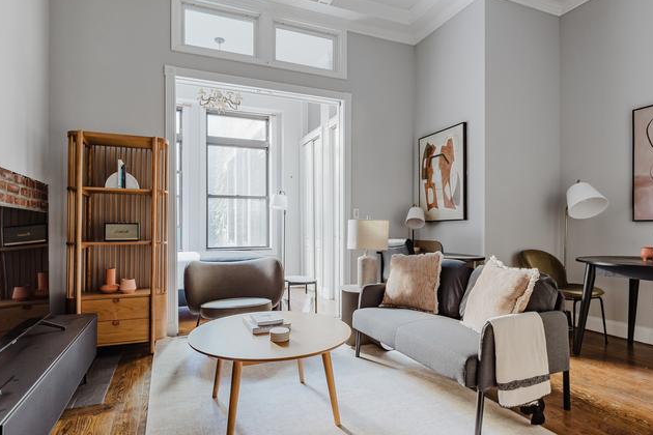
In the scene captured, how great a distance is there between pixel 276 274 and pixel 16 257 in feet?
7.72

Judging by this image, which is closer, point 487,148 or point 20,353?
point 20,353

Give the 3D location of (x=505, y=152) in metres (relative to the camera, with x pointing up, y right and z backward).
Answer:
(0.64, 1.76, -4.01)

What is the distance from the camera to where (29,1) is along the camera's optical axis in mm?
2849

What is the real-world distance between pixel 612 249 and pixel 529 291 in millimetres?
2195

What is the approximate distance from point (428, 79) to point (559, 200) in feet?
6.42

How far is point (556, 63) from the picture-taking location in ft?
14.2

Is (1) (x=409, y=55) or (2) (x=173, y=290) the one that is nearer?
(2) (x=173, y=290)

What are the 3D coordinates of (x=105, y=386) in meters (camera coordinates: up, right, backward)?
(-1.10, -1.44, -2.49)

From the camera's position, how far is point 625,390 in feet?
8.36

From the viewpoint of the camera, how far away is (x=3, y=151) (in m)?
2.39

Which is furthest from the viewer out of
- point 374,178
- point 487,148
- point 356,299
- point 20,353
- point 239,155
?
point 239,155

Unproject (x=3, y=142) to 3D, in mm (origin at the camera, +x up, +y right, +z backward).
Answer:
(469, -2016, -2388)

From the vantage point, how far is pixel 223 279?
3832 mm

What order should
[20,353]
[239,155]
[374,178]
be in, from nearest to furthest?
[20,353]
[374,178]
[239,155]

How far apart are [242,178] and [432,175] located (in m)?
3.34

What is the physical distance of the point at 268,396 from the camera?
2.35m

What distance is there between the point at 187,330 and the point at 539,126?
4.13m

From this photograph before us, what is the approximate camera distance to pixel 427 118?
4.71m

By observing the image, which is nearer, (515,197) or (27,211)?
(27,211)

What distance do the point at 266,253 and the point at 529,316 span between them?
4957 millimetres

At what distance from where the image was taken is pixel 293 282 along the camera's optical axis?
4.52 meters

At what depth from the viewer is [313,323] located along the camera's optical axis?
8.05 ft
